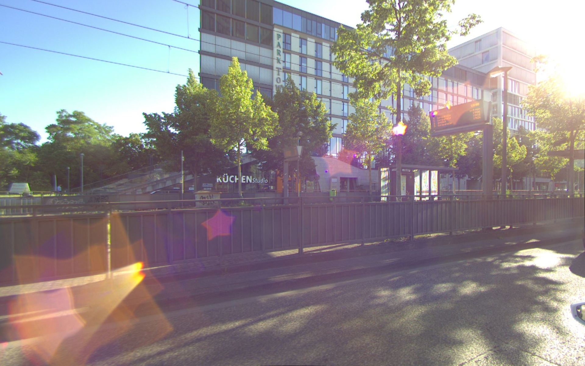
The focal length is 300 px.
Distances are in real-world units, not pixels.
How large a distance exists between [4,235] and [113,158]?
62.9 metres

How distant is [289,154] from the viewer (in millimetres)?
18096

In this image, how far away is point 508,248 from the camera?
7.24 meters

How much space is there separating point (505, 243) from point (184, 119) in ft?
78.7

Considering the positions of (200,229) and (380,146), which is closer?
(200,229)

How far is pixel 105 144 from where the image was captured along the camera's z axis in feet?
195

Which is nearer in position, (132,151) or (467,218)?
(467,218)

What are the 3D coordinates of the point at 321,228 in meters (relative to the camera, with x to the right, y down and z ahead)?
(0.48, 0.76, 5.47)

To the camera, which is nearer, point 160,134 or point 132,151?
point 160,134

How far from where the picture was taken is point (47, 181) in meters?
51.5

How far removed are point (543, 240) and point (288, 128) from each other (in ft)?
72.4

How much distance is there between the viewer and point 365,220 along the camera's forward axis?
5.93 metres

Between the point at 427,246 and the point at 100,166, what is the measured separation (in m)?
63.5

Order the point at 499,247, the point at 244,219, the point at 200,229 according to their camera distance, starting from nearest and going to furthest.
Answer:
the point at 200,229, the point at 244,219, the point at 499,247

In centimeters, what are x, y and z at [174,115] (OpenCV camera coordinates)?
(-1073, -593, 2671)

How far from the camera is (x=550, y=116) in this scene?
11680 mm

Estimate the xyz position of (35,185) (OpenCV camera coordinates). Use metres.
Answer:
(-43.01, 0.00, 49.78)

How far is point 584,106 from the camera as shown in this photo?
11422mm

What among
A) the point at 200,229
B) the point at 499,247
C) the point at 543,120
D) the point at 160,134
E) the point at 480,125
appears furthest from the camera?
the point at 160,134

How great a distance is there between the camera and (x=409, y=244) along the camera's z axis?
6401mm

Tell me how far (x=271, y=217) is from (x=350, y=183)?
52.8 metres

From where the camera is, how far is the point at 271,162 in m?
31.9

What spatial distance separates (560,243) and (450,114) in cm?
440
